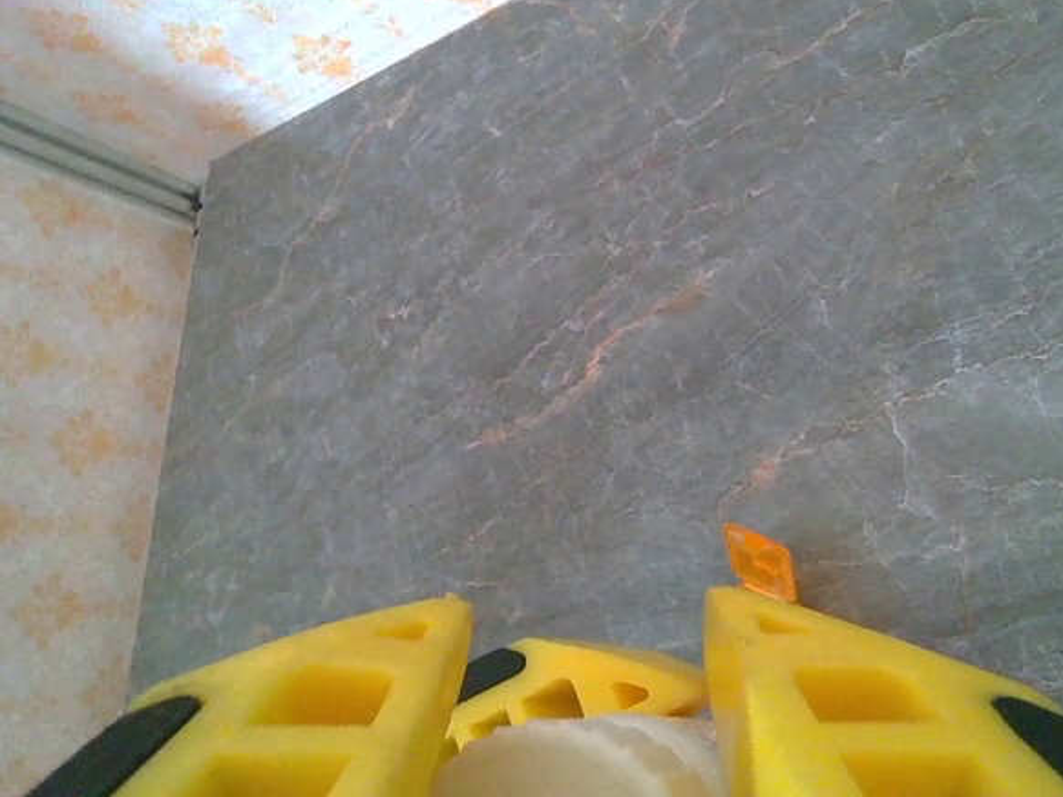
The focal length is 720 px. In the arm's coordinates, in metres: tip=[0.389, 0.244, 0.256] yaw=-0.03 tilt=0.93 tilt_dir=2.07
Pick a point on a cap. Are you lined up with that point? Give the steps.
Cap: at (567, 765)
Going straight down, the gripper lands at: (933, 593)
Offset right in the image ≈ 0.002 m
Offset up in the image ≈ -0.015 m
Image right, in the arm's axes = (cos(yaw), sin(yaw)) = (cos(-0.03), sin(-0.03)) = (1.000, -0.030)
Image up, in the arm's axes = (-sin(yaw), cos(yaw)) = (0.030, 1.000)
Move = offset right × image right + offset up × image up = 0.002 × (1.000, -0.030) + (-0.015) × (0.030, 1.000) = (0.002, -0.015) m
New position = tip + move = (0.389, 0.244) + (0.002, -0.015) = (0.391, 0.229) m
Distance to move = √(0.002² + (-0.015)²) = 0.015 m
Lined up (within 0.02 m)? 0.015 < 0.02, so yes
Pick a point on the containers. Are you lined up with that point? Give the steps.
Containers: at (757, 560)
Going straight down, the gripper lands at: (933, 593)
Offset right in the image ≈ -0.055 m
Offset up in the image ≈ 0.012 m
Image right, in the arm's axes = (cos(yaw), sin(yaw)) = (cos(-0.03), sin(-0.03)) = (1.000, -0.030)
Image up, in the arm's axes = (-sin(yaw), cos(yaw)) = (0.030, 1.000)
Move = offset right × image right + offset up × image up = -0.055 × (1.000, -0.030) + 0.012 × (0.030, 1.000) = (-0.055, 0.014) m
New position = tip + move = (0.389, 0.244) + (-0.055, 0.014) = (0.334, 0.258) m
Distance to move = √((-0.055)² + 0.014²) = 0.057 m
Lined up (within 0.02 m)? 0.057 ≥ 0.02, so no
